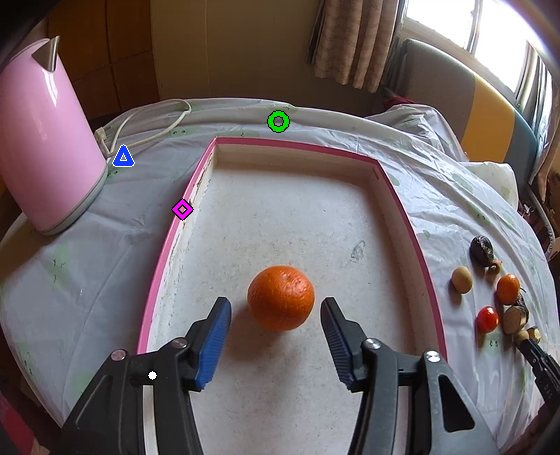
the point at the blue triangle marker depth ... 24.5 centimetres
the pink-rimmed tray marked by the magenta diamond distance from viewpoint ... 14.9 centimetres
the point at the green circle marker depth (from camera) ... 30.0 centimetres
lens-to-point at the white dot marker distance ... 6.1 centimetres
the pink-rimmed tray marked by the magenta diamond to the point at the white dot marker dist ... 11.8 centimetres
